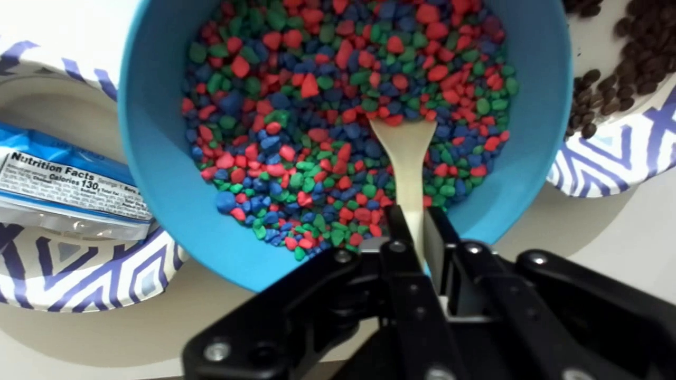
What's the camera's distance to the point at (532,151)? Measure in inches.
6.9 inches

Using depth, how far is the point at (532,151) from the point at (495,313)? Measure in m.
0.108 metres

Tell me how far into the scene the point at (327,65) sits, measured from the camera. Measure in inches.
6.6 inches

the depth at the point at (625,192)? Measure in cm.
27.4 centimetres

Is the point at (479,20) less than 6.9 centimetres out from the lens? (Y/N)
N

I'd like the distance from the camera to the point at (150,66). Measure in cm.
14.0 centimetres

